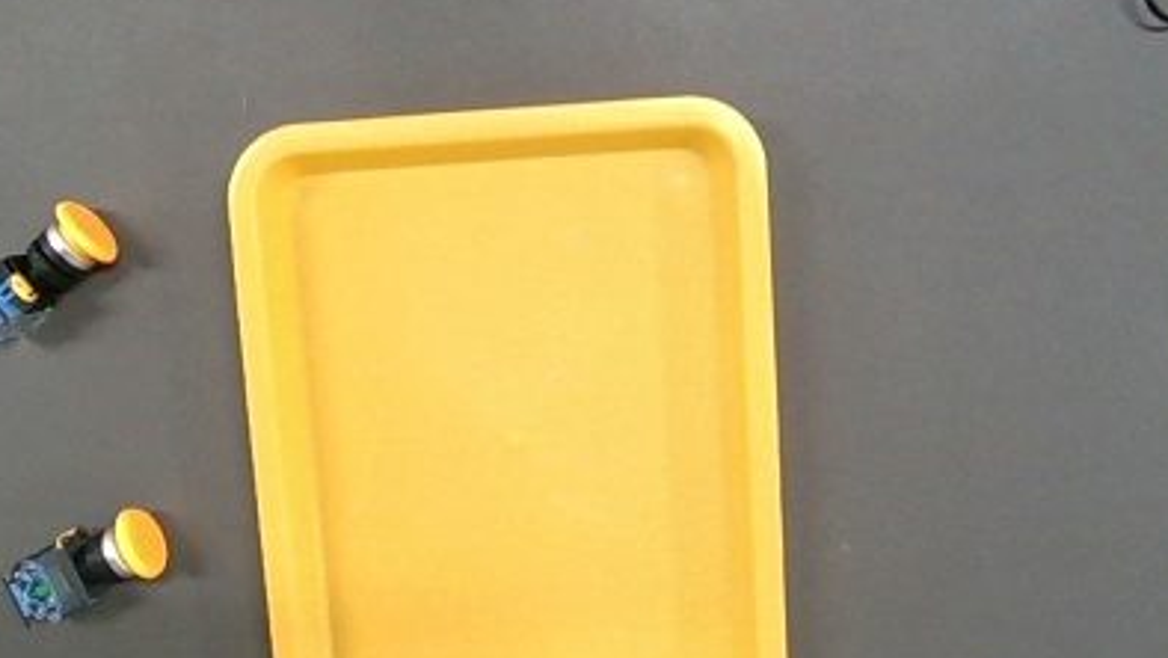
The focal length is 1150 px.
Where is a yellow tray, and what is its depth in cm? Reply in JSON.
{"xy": [505, 312], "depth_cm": 59.7}
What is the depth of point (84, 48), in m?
0.596
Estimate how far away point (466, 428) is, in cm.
60.6
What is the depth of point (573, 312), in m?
0.595
